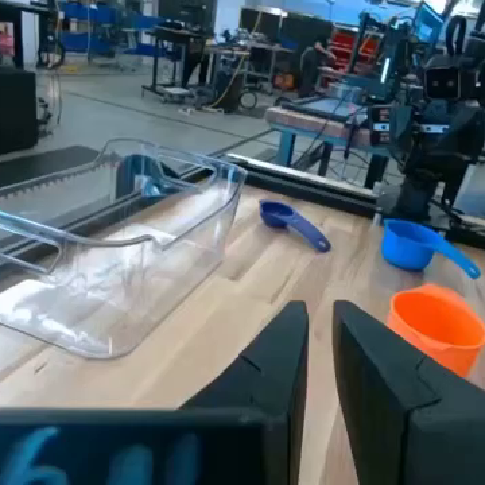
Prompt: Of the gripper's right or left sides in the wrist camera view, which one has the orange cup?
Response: right

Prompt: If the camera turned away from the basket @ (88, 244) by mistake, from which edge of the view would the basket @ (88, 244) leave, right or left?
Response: left

